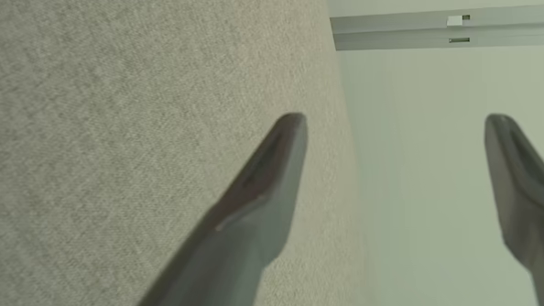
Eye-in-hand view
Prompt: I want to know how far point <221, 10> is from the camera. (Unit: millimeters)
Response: 217 mm

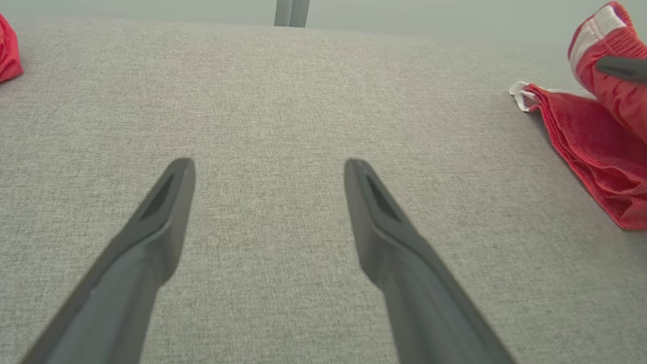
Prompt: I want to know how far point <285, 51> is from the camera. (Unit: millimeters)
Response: 341 mm

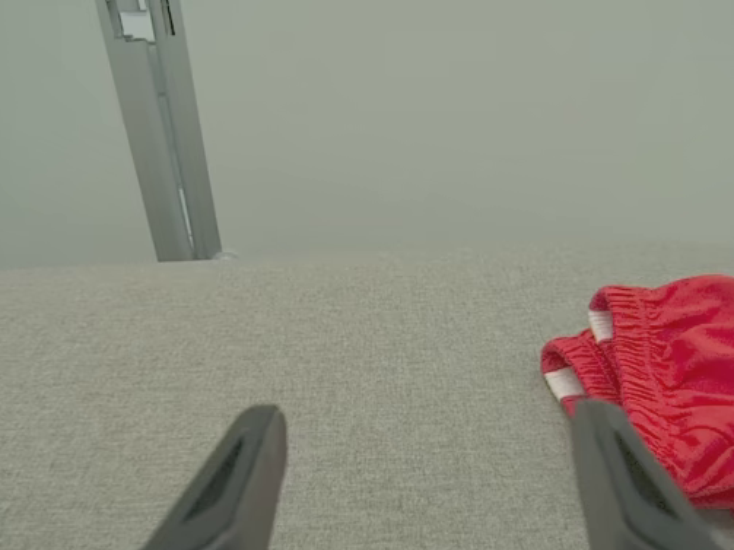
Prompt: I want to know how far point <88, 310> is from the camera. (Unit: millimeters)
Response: 408 mm

